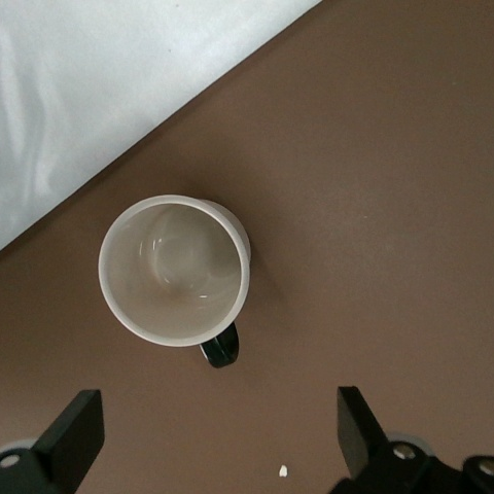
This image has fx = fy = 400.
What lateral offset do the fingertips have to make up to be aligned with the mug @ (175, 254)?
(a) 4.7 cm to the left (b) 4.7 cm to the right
a
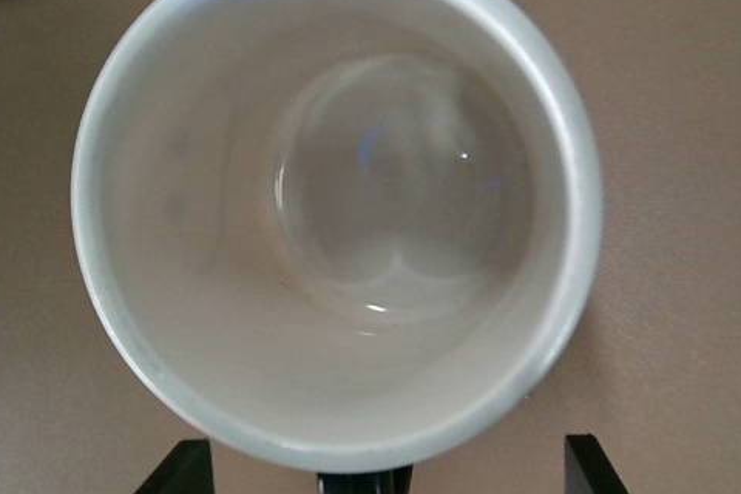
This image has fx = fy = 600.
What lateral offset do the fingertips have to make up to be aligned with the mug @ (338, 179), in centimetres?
1.8 cm to the left
